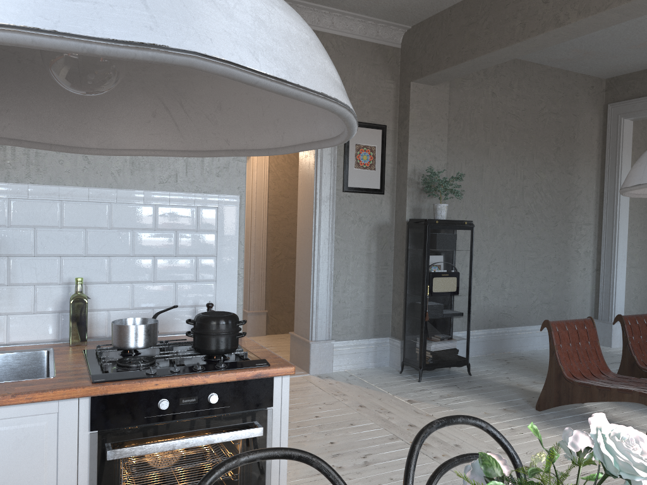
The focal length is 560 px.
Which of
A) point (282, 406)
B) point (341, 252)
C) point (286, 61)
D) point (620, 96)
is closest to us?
point (286, 61)

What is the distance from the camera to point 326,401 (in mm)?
4390

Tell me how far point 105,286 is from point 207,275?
451 mm

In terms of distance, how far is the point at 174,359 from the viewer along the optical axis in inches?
80.1

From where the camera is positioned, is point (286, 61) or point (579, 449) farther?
point (579, 449)

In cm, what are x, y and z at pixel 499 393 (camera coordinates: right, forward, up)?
(128, 473, -128)

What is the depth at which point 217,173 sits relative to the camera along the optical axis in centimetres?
271

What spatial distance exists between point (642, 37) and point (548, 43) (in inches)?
77.7

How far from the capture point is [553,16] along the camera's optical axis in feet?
12.6

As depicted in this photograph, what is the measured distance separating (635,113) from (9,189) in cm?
654

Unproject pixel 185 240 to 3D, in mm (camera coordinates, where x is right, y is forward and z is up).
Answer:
(-756, 2610, 10)

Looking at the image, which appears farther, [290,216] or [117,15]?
[290,216]

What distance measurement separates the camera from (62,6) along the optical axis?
22cm

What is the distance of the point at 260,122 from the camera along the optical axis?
52cm

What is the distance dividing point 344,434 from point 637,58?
5.16m

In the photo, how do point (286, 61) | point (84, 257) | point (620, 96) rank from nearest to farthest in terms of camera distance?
point (286, 61) → point (84, 257) → point (620, 96)

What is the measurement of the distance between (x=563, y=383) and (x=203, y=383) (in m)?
3.06

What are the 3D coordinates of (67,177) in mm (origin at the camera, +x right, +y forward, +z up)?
(-1204, 2404, 281)

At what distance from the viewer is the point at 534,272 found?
6512 millimetres

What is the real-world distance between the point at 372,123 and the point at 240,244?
295cm

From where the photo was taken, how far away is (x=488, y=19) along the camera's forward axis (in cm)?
441

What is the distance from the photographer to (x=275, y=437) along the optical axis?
6.92 ft

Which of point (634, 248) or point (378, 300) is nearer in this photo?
point (378, 300)
